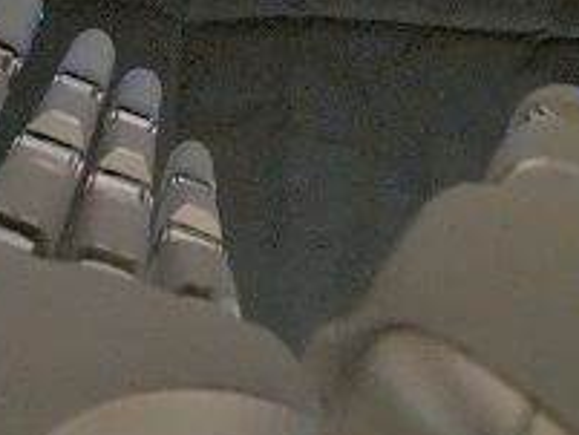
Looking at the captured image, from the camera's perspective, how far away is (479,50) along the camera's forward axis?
0.521 metres

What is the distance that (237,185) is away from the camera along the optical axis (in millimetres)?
536

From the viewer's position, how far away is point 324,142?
0.531 meters

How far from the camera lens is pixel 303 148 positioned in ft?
1.743

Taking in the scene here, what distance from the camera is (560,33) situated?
20.53 inches

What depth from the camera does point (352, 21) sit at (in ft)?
1.683

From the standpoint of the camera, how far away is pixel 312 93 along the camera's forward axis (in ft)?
1.716

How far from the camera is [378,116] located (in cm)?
52.8

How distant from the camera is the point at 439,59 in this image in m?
0.521
